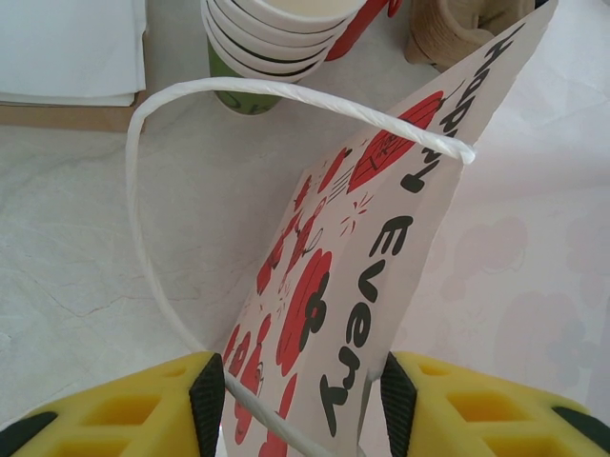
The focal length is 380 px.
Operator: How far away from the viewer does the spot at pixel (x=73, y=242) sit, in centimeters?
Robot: about 30cm
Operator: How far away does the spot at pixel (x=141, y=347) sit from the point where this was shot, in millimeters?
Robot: about 309mm
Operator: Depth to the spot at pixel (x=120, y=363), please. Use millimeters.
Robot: about 303mm
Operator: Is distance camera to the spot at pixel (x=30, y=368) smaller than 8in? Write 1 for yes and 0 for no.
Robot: 0
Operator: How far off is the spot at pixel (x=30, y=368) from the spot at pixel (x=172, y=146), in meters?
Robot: about 0.21m
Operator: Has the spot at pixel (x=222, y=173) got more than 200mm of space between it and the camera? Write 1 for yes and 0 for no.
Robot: 1
